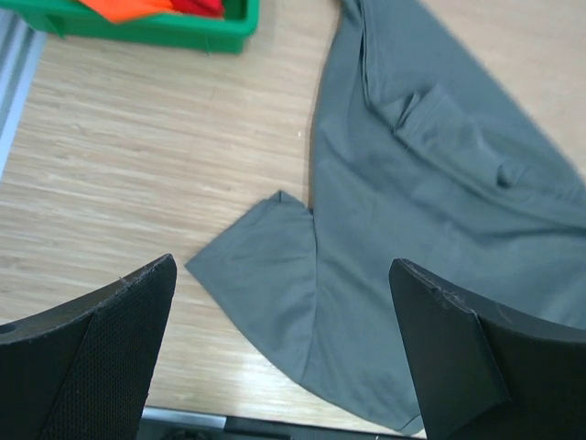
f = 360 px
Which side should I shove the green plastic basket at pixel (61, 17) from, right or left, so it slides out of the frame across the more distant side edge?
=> left
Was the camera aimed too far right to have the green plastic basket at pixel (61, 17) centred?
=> yes
